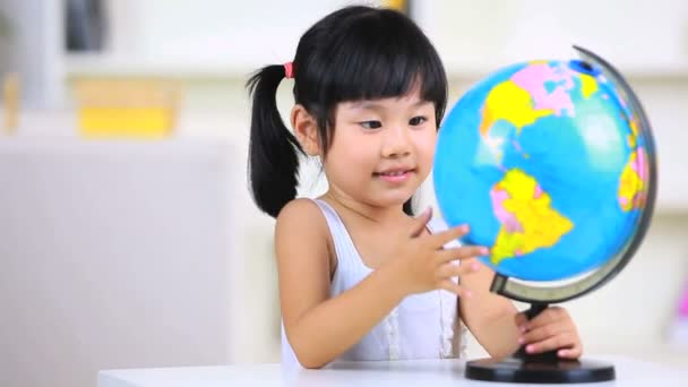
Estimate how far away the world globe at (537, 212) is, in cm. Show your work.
Endpoints: (573, 45), (573, 384)
True size ≈ 30.2 cm
Size in pixels = 384 − 45 = 339 px
Focal length ≈ 2730 px
Depth = focal length × true size ÷ size in pixels = 2730 × 30.2 ÷ 339 = 243.2 cm
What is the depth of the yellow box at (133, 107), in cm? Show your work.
Endpoints: (73, 95), (181, 96)
True size ≈ 19.0 cm
Size in pixels = √((181 − 73)² + (96 − 95)²) = 108 px
Depth = focal length × true size ÷ size in pixels = 2730 × 19.0 ÷ 108 = 480.3 cm
